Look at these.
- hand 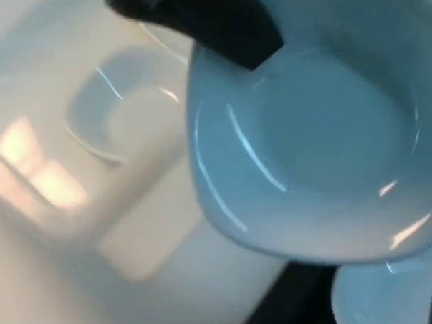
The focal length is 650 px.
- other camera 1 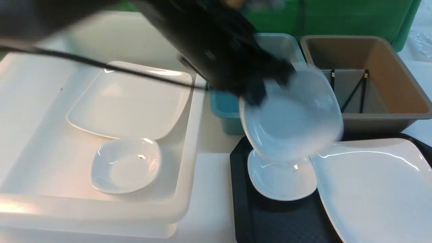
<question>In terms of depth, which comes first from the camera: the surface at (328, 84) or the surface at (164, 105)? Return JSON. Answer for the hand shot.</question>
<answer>{"result": "surface at (328, 84)"}</answer>
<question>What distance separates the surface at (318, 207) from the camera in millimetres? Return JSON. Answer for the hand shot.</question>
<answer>{"result_mm": 303}</answer>
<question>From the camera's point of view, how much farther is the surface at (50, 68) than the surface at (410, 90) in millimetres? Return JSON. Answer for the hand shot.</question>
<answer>{"result_mm": 378}</answer>
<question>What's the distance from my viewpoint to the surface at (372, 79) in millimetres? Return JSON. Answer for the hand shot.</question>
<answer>{"result_mm": 299}</answer>
